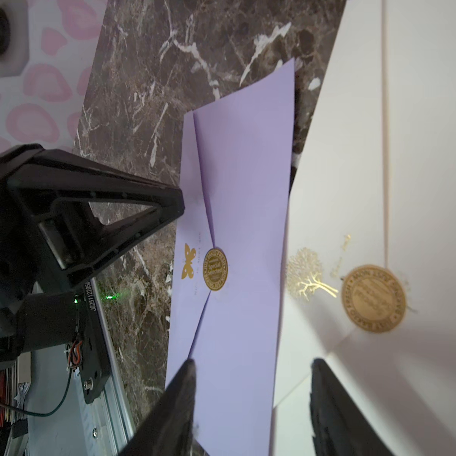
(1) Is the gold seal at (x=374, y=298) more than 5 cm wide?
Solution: No
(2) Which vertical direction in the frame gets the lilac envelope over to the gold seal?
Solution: down
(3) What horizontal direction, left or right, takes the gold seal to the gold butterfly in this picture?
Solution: left
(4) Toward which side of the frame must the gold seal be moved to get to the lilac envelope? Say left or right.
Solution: left
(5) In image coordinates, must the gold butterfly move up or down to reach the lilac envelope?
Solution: up
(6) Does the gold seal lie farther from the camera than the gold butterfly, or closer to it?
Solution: closer
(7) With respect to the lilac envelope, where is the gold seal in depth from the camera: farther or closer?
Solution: closer
